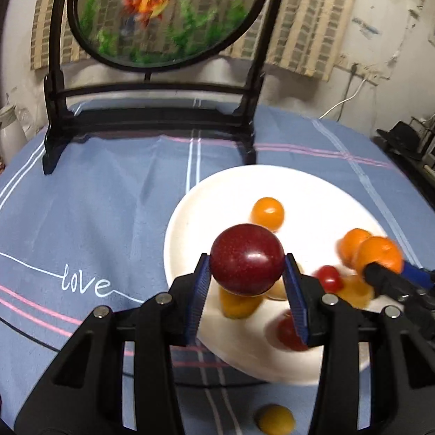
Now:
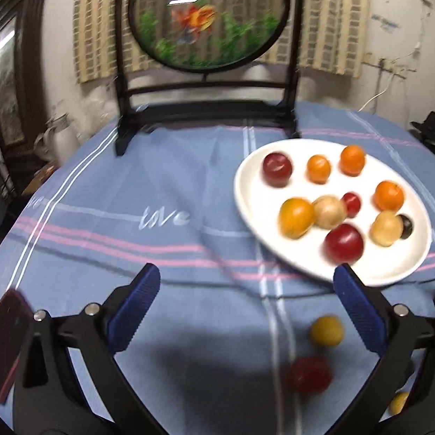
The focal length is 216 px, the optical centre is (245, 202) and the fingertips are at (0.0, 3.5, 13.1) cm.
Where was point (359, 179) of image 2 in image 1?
[321, 215]
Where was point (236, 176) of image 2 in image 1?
[169, 228]
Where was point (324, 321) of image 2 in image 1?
[273, 418]
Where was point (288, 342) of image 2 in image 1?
[234, 432]
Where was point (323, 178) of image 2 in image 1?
[273, 229]
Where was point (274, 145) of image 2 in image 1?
[221, 176]
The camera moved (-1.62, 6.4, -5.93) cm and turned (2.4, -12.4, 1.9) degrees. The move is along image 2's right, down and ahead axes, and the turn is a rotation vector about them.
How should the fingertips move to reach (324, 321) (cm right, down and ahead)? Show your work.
Same point in image 1: (273, 418)
Lens distortion: too large to triangulate
Depth ≈ 13.9 cm
Right of the camera ≈ 6.0 cm
Down from the camera ≈ 9.1 cm
From the fingertips = (right, down, depth) − fingertips = (6.0, 9.1, 13.9) − (0.0, 3.5, 13.1) = (6.0, 5.6, 0.8) cm
Would closing now pinch that exact spot? no
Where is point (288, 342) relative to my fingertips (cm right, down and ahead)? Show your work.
Same point in image 1: (234, 432)
Lens distortion: too large to triangulate
Depth ≈ 14.1 cm
Right of the camera ≈ 3.3 cm
Down from the camera ≈ 10.9 cm
From the fingertips = (right, down, depth) − fingertips = (3.3, 10.9, 14.1) − (0.0, 3.5, 13.1) = (3.3, 7.4, 1.0) cm
Would closing now pinch that exact spot? no
